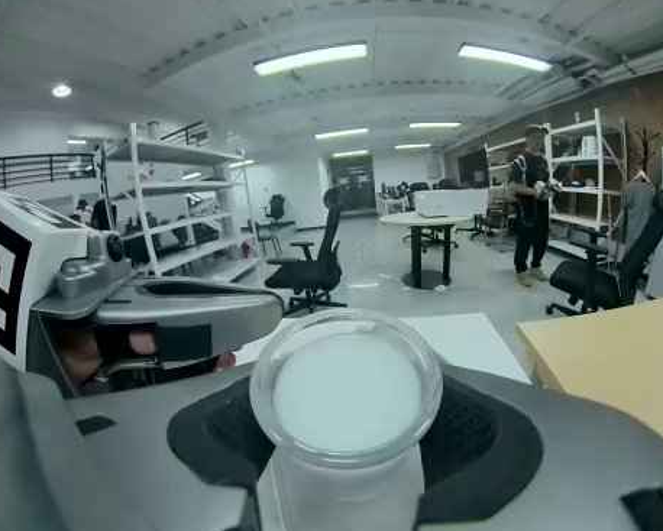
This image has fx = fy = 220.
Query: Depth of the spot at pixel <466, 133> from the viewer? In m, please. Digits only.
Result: 4.45
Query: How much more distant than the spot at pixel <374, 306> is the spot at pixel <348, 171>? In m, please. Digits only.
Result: 3.43
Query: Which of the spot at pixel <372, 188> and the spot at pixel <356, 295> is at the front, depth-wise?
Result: spot at pixel <356, 295>
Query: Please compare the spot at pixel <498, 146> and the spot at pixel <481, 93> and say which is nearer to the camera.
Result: spot at pixel <481, 93>
